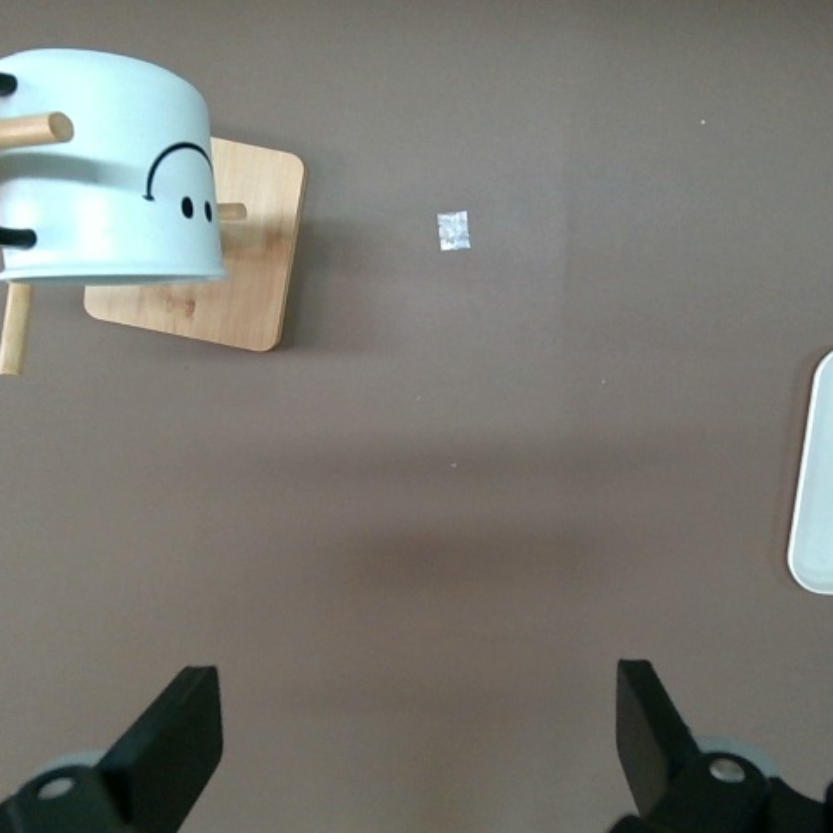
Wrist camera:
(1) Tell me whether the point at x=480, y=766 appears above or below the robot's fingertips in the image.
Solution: Below
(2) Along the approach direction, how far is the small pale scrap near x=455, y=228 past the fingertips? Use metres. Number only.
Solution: 0.401
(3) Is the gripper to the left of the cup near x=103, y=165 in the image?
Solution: No
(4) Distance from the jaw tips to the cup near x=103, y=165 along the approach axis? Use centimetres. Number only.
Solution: 11.7
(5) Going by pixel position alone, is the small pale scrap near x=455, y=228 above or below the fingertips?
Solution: Above
